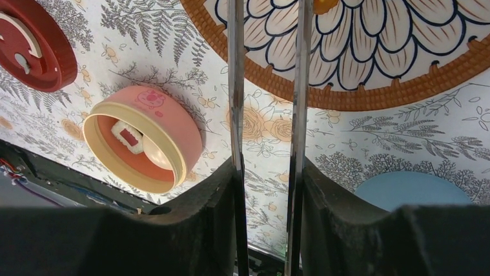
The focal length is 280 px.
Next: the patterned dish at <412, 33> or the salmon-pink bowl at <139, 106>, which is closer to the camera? patterned dish
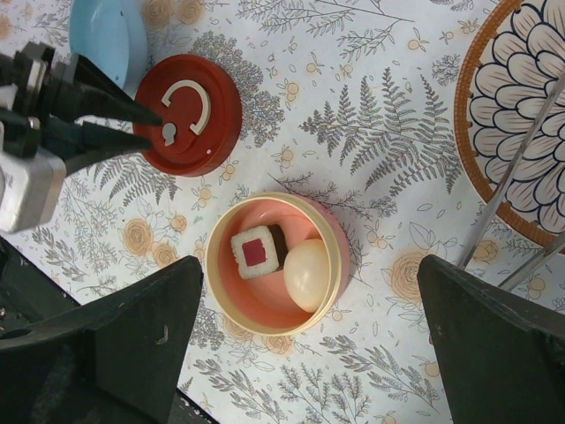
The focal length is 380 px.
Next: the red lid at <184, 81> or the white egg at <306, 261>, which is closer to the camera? white egg
